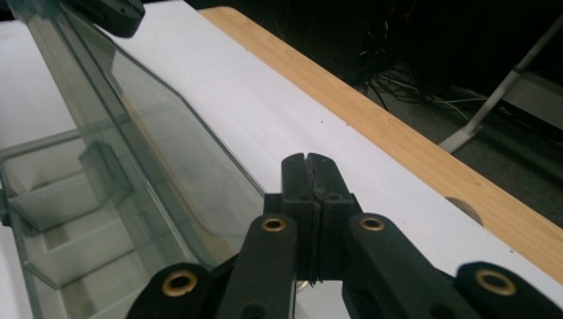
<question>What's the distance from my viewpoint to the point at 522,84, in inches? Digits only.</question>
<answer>49.8</answer>
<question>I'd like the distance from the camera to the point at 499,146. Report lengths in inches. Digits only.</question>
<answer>59.3</answer>
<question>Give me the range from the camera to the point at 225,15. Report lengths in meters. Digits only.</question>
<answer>0.553</answer>
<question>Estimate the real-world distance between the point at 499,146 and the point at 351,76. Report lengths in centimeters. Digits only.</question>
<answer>86.2</answer>
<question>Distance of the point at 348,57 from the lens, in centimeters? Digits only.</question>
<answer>148.1</answer>
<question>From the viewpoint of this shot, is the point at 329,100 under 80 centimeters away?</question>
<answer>Yep.</answer>
